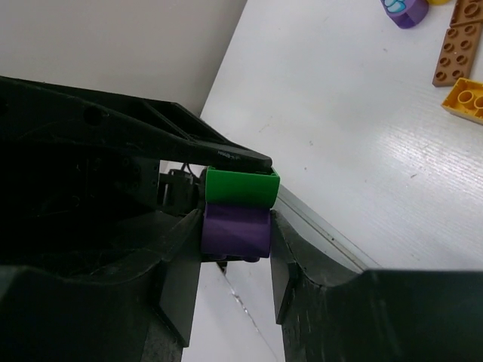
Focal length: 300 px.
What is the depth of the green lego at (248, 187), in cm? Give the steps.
Physical size ≈ 3.2 cm
Edges: (206, 186), (278, 188)
Apparent size = √((278 - 206)² + (188 - 186)²) = 72 px
Depth = focal length · physical size / apparent size = 300 · 3.2 / 72 = 13.3 cm
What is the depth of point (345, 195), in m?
0.399
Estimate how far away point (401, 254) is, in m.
0.329
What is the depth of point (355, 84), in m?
0.418
